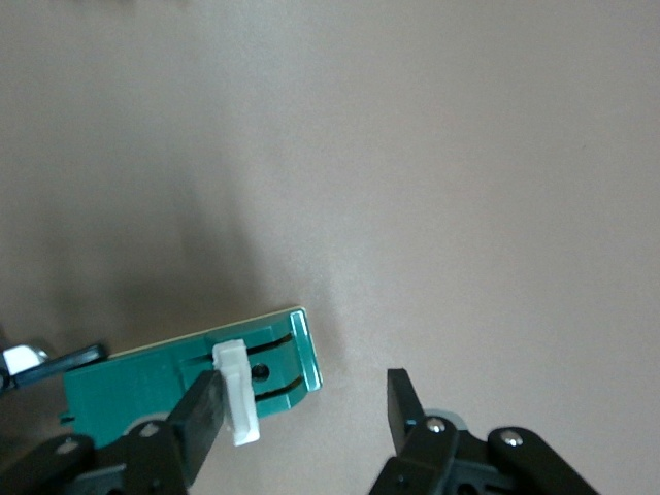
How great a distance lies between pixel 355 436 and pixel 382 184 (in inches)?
6.11

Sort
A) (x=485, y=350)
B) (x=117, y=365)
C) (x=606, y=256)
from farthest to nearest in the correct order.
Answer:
1. (x=606, y=256)
2. (x=485, y=350)
3. (x=117, y=365)

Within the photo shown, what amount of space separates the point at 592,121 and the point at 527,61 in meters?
0.064

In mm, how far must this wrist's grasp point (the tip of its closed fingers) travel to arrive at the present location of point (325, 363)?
75

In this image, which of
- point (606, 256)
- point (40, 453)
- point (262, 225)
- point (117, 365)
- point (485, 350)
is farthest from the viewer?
point (606, 256)

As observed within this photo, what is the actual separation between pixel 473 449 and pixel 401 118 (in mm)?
203

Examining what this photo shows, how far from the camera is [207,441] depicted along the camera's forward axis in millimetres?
134

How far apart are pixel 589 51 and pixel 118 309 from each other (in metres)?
0.359

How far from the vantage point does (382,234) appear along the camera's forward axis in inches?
9.83

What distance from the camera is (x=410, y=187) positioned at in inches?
10.04

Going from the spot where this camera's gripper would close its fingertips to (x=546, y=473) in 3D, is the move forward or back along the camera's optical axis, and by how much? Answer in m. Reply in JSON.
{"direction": "back", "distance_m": 0.073}

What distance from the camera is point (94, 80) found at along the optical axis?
0.223 meters

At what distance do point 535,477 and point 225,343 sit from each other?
0.111 metres

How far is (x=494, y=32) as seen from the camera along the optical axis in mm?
274

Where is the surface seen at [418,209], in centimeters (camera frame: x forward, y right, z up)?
(25.5, 5.5, 2.5)

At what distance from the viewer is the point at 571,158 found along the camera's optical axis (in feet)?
0.916

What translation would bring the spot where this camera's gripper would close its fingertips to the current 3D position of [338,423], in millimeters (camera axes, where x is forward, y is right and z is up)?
(74, 14, -44)

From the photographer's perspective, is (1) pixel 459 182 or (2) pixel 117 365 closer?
(2) pixel 117 365

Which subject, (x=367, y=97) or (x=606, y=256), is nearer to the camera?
(x=367, y=97)

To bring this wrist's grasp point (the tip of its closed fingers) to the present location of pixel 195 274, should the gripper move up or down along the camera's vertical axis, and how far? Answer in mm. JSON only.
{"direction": "up", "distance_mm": 45}

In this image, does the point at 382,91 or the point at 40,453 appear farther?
the point at 382,91

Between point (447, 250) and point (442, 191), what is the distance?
3.8cm

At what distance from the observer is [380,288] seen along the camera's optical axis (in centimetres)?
24.7

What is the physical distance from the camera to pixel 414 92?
25.9 centimetres

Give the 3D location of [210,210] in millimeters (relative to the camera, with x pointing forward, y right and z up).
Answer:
(231, -70, 22)

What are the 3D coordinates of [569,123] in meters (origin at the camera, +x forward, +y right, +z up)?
(0.281, 0.168, 0.089)

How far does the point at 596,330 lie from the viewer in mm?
275
